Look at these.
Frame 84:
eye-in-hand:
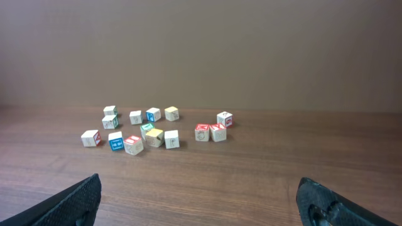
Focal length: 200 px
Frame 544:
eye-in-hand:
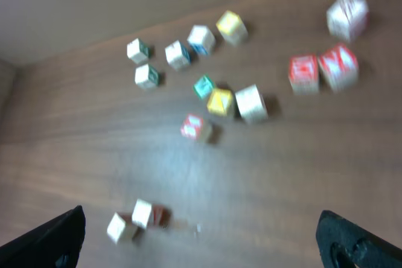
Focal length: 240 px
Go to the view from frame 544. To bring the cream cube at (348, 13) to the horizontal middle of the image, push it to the left.
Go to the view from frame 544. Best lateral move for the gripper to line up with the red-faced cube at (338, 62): right.
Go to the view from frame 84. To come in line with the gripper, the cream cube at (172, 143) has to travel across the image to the right.
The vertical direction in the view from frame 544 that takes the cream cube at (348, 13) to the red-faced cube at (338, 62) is down.
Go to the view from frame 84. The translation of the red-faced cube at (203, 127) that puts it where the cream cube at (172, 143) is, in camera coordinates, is 0.07 meters to the left, 0.03 meters down and 0.02 meters back.
